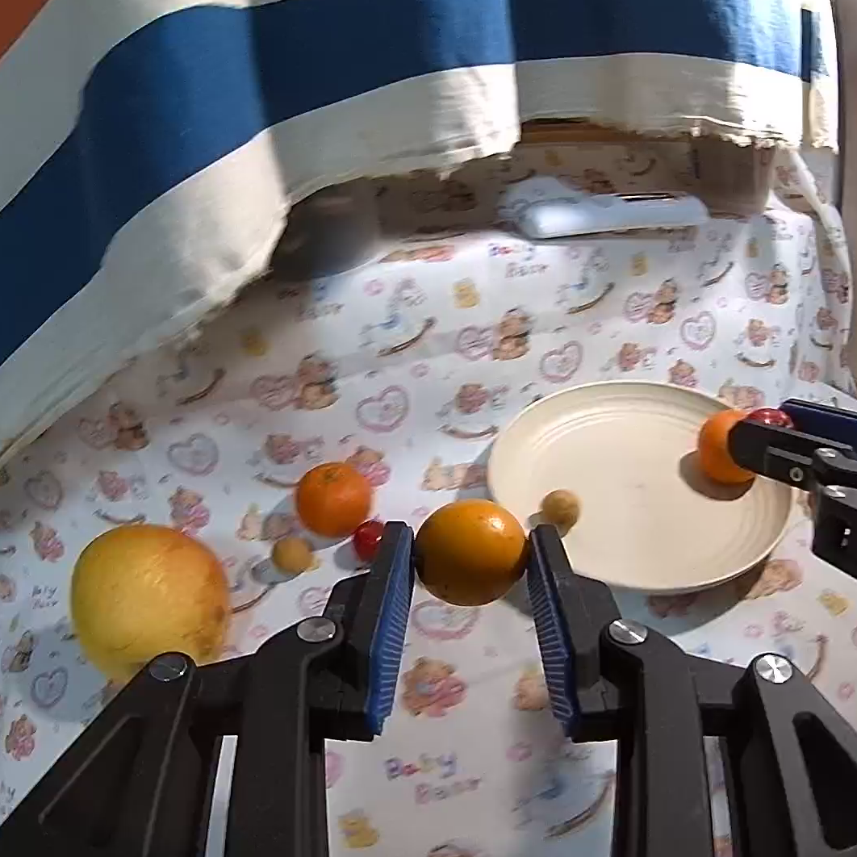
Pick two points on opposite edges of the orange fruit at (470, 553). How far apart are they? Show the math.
Real span ≈ 2.7 cm
Opposite edges: (470, 499), (470, 605)
Span in pixels = 605 − 499 = 106 px
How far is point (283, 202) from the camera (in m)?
0.208
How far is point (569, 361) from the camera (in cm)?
36.1
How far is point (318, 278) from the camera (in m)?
0.283
